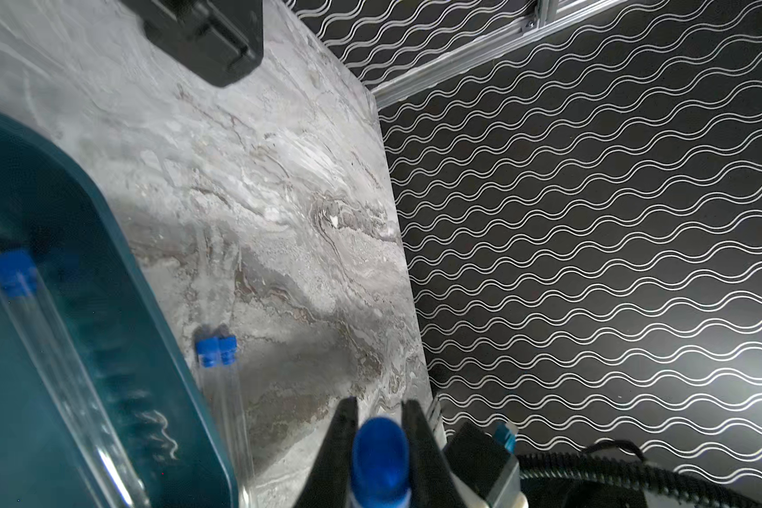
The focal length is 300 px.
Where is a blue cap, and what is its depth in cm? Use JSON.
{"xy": [379, 451], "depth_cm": 6.9}
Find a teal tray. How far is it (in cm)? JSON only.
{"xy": [185, 469], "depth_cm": 17.4}
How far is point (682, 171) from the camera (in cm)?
54.2
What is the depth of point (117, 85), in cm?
21.1
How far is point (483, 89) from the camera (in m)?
0.69
